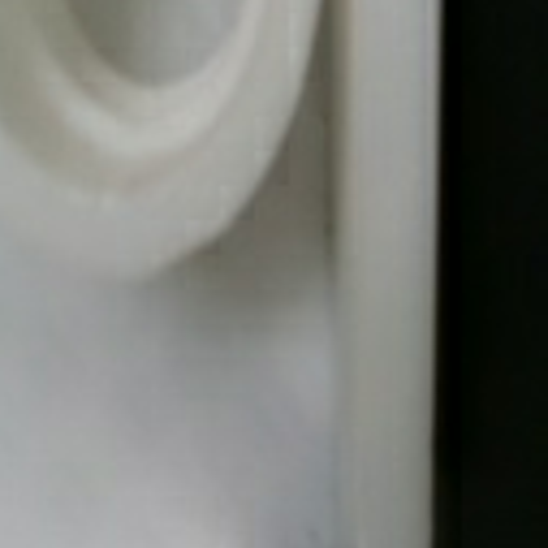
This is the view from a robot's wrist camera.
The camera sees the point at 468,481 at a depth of 0.097 meters.
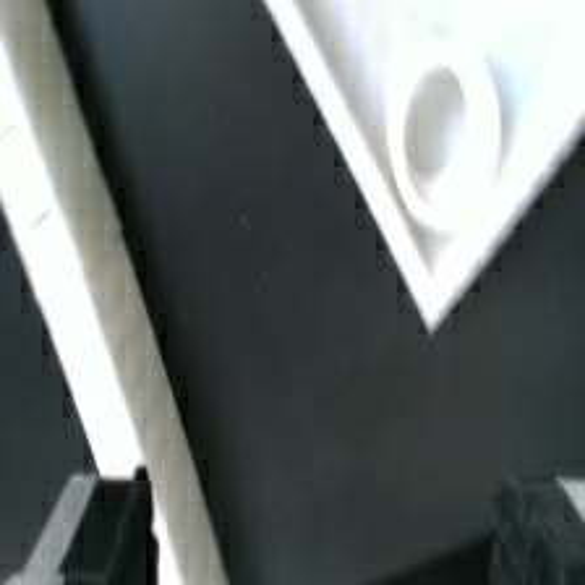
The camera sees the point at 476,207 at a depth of 0.133 meters.
